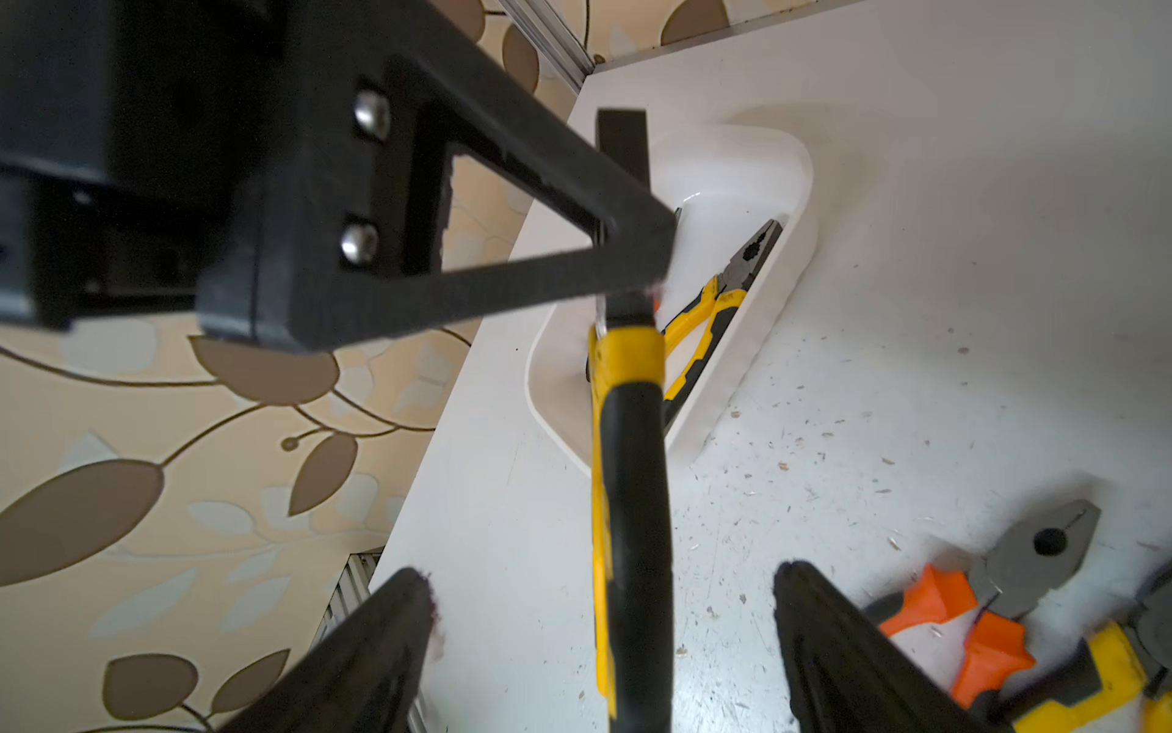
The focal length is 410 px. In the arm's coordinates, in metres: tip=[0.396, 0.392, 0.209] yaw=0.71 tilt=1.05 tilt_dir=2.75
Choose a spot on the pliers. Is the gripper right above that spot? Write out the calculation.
Pliers: pixel (1035, 558)
Spot straight below the gripper: (811, 573)
Offset right in the picture ≈ 0.092 m
Offset up in the picture ≈ 0.008 m
Picture right, in the arm's axes = (cos(yaw), sin(yaw)) = (cos(0.71), sin(0.71)) = (0.758, 0.652)
Picture up, in the arm's axes = (-sin(yaw), cos(yaw)) = (-0.652, 0.758)
Move = offset right × picture right + offset up × picture up = 0.092 × (0.758, 0.652) + 0.008 × (-0.652, 0.758) = (0.065, 0.066) m
Target = tip + move = (0.396, 0.392) + (0.065, 0.066) = (0.461, 0.458) m
Distance to move = √(0.065² + 0.066²) = 0.093 m
Lined up (within 0.02 m)? 0.093 ≥ 0.02, so no
